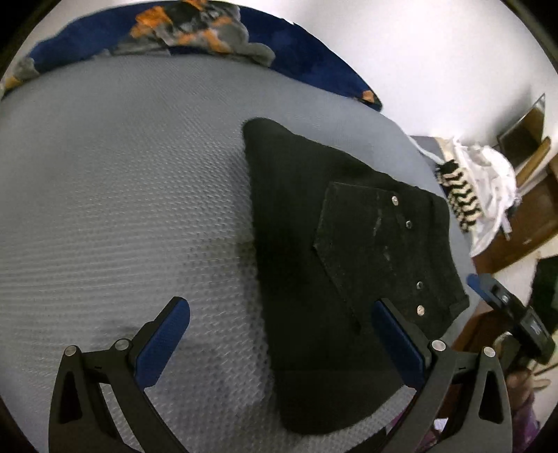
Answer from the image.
Question: Along the viewing direction, how far away is point (183, 336)? (Unit: millimeters) Just the number.
Answer: 118

Question: Tell me the distance from the viewpoint to the black pants at (321, 264). (Unit: millimeters) Just the number.
Answer: 131

